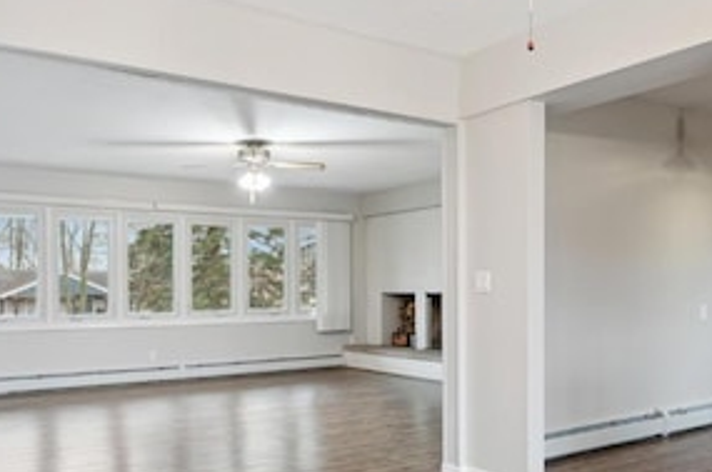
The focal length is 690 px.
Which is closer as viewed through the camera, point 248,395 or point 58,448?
point 58,448

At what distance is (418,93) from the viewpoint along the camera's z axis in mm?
4043

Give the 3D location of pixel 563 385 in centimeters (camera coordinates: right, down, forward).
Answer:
(136, 102, 468)

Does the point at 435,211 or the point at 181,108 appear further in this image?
the point at 435,211

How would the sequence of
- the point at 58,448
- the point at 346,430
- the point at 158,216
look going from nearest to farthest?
1. the point at 58,448
2. the point at 346,430
3. the point at 158,216

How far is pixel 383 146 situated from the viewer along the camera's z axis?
6.49 meters

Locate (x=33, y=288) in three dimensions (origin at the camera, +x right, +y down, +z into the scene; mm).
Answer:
(-3589, 587, 7281)

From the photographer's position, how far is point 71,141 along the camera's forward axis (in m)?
5.98

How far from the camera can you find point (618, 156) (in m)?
5.11

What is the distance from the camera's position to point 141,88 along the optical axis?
4.36 metres

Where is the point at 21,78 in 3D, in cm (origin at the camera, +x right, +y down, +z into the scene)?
(-208, -96, 417)

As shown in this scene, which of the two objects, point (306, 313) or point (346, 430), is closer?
point (346, 430)

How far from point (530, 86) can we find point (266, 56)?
1416 mm

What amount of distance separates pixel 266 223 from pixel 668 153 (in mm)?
5074

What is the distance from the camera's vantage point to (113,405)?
634 centimetres

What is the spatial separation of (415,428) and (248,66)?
3381mm

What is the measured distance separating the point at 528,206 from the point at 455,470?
5.31 ft

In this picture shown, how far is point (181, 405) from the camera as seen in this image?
21.1 ft

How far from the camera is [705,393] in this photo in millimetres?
5584

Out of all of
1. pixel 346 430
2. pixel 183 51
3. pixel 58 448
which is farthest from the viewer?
pixel 346 430

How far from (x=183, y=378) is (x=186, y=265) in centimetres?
138

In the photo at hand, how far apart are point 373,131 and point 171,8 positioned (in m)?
2.92

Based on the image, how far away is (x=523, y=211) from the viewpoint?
12.7 ft
